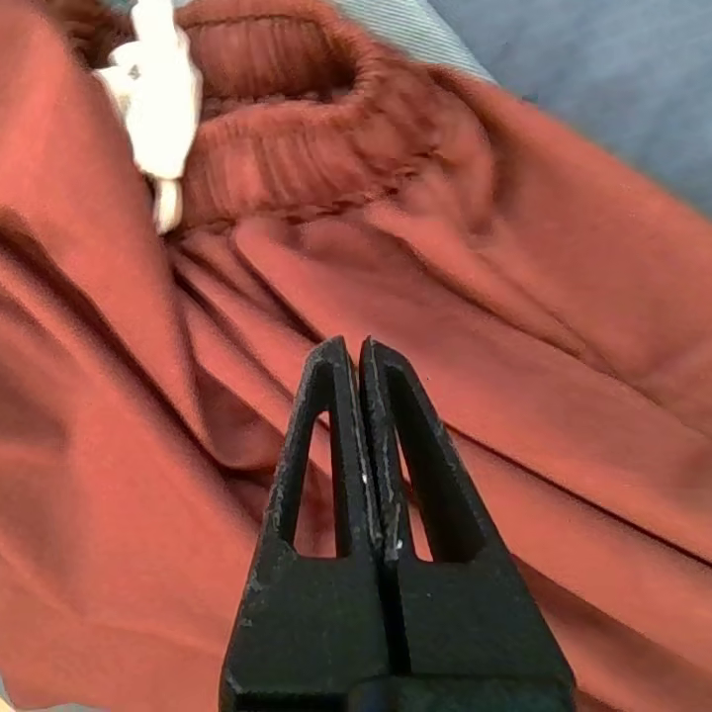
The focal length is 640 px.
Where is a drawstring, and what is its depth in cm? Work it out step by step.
Location: (148, 77)
Edge pixels: (126, 126), (200, 97)
Size in the image = √((200 − 126)² + (126 − 97)²) = 79 px
Real size ≈ 2.6 cm
Distance from the camera = focal length × real size / size in the image = 640 × 2.6 / 79 = 21.1 cm
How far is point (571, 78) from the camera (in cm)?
20.6
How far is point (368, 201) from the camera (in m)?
0.20
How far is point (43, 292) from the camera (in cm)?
21.6
